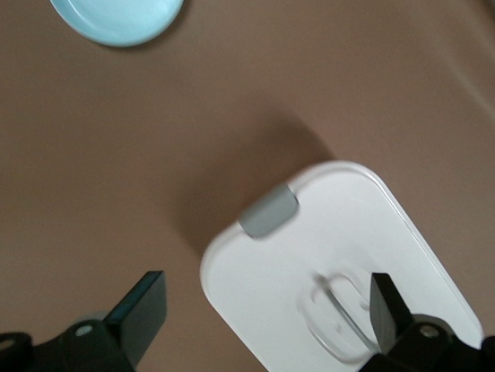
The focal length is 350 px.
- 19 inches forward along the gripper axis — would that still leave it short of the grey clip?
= no
